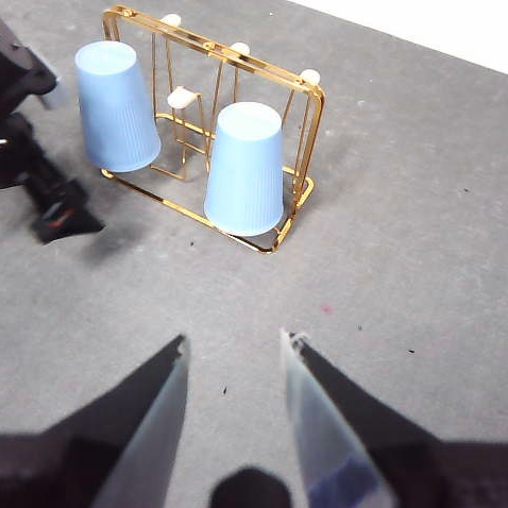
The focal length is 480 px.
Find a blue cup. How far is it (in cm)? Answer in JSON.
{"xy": [116, 111], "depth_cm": 43.7}
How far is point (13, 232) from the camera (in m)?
0.502
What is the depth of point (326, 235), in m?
0.537
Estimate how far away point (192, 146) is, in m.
0.596
